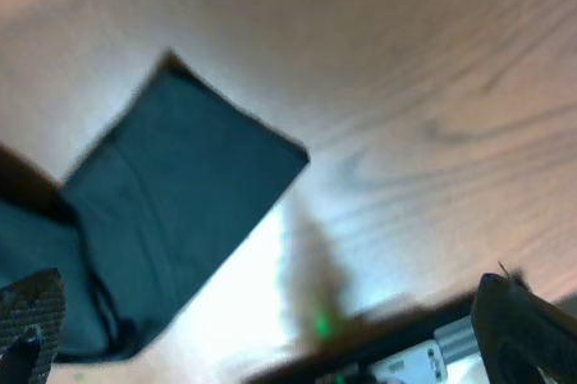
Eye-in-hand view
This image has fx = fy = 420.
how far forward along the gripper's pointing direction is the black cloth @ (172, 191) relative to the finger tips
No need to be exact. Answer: Estimated 0.20 m.
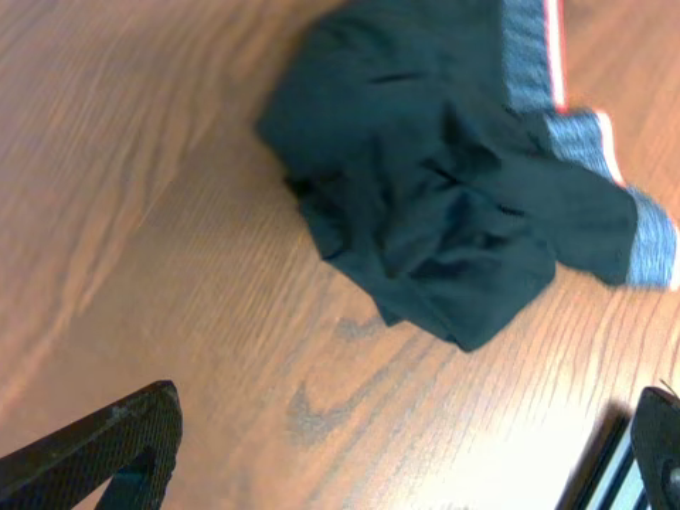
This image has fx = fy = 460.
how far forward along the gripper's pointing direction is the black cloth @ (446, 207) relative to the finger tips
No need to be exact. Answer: Estimated 0.23 m.
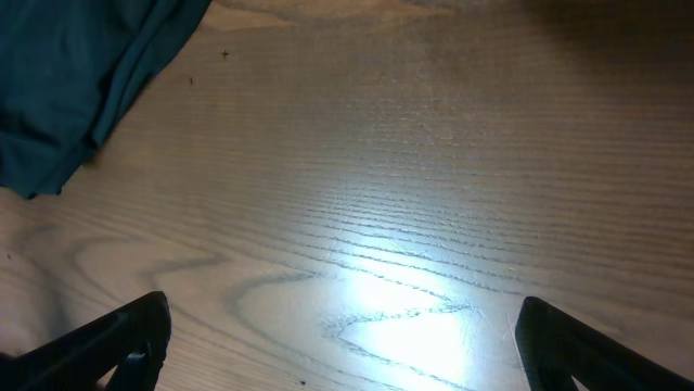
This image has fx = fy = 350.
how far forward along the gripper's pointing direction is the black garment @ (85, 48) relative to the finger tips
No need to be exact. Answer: Estimated 0.25 m.
